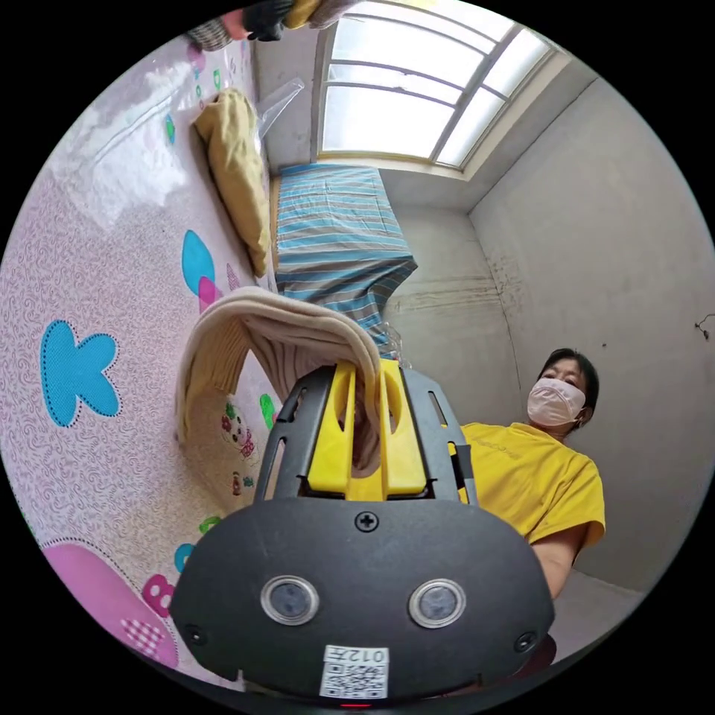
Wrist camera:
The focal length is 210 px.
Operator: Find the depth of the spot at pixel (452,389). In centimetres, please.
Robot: 253.1
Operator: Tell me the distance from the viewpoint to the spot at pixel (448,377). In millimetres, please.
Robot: 2535
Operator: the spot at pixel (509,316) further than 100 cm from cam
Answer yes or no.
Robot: yes
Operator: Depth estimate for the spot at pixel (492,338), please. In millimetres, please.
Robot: 2682
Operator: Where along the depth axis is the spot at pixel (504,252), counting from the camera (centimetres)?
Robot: 236.2
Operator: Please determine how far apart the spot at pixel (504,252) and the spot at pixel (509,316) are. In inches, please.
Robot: 37.7
